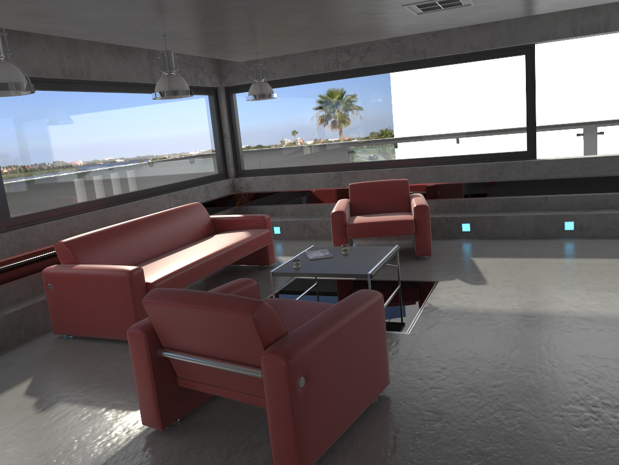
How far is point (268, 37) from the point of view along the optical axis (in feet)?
18.5

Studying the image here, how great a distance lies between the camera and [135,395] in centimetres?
367

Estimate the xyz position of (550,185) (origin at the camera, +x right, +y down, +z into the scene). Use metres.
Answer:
(3.21, -0.62, 7.12)

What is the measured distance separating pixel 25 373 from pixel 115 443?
159 centimetres

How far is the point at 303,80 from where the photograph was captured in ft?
27.2

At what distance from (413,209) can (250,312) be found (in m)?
4.13

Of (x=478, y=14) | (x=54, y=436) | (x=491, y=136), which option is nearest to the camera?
(x=54, y=436)

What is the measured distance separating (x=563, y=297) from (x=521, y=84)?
358 centimetres

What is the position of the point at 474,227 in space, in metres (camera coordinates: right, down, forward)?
(2.23, -0.07, 7.24)

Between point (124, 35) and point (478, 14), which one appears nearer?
point (124, 35)

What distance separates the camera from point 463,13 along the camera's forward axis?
17.4ft

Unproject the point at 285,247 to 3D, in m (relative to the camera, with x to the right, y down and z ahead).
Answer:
(-0.36, 0.22, 7.82)

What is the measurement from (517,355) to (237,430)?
6.49ft

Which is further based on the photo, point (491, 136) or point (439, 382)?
point (491, 136)

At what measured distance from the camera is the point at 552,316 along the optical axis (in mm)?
4338

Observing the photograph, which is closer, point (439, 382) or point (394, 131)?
point (439, 382)

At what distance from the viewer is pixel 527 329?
4.13m

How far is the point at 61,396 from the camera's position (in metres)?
3.77

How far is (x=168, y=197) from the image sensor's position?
7.46m

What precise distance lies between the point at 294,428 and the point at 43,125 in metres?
4.74

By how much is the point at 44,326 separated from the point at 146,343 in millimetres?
2750

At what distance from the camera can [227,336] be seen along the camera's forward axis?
2713mm

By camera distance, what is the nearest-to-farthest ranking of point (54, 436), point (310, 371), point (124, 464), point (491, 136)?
1. point (310, 371)
2. point (124, 464)
3. point (54, 436)
4. point (491, 136)
